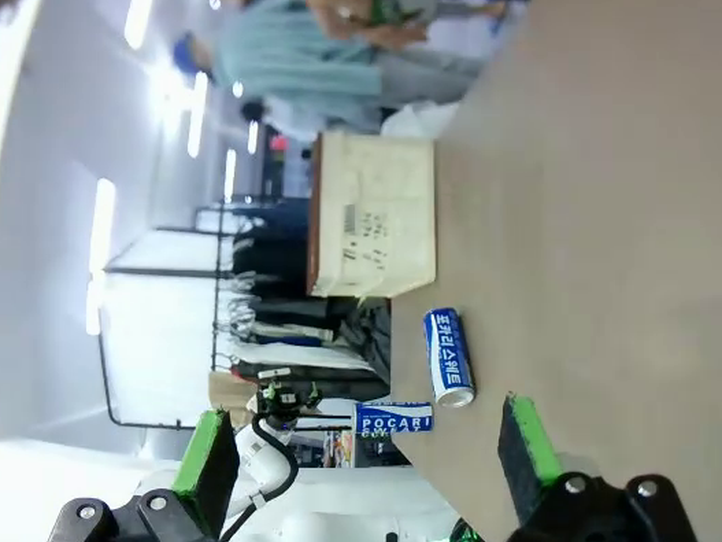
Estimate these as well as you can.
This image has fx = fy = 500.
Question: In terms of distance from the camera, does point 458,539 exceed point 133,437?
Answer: no

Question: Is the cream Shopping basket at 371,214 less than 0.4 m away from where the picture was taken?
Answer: no

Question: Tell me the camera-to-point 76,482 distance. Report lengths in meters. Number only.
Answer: 1.66

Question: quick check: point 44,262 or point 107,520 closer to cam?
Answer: point 107,520

